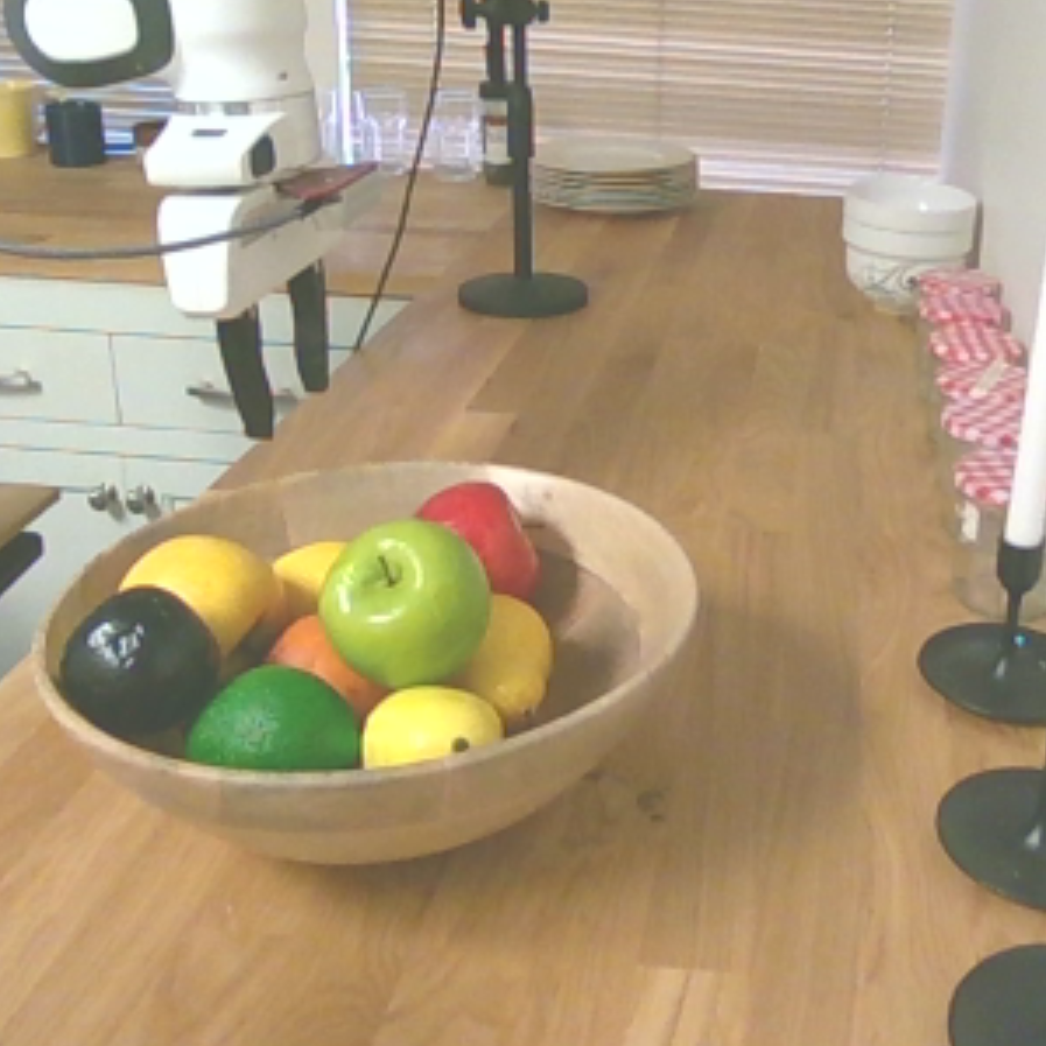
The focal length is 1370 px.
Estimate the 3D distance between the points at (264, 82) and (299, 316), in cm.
18.8
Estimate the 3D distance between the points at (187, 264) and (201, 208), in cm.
3.4
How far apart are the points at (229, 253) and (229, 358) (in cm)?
9.0
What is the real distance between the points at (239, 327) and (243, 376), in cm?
3.6
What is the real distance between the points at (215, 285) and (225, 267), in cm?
1.2
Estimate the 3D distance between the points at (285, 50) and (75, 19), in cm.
11.8
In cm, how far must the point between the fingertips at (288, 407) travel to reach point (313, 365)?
4.3
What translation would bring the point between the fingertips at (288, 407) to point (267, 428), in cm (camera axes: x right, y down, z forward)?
0.1, 1.2, -4.7
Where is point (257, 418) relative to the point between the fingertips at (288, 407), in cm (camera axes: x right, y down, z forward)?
-0.4, 0.5, -5.0
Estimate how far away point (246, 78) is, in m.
0.833
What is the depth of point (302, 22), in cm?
85.3
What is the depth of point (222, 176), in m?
0.802
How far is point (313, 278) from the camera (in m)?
0.952
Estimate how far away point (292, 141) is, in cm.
85.1
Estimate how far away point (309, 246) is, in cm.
92.7
